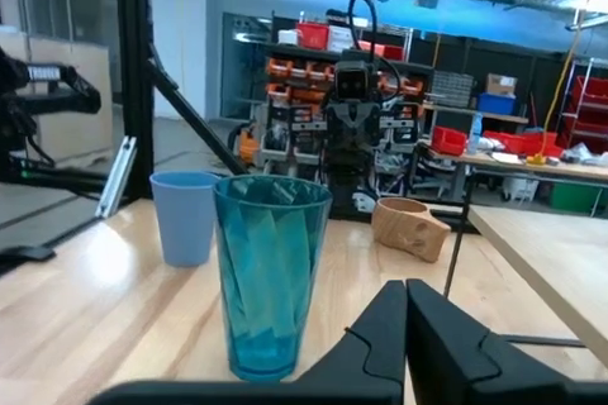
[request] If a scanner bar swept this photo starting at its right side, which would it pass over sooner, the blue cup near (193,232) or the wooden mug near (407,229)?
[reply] The wooden mug
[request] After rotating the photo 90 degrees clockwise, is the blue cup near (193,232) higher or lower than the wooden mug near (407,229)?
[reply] Higher
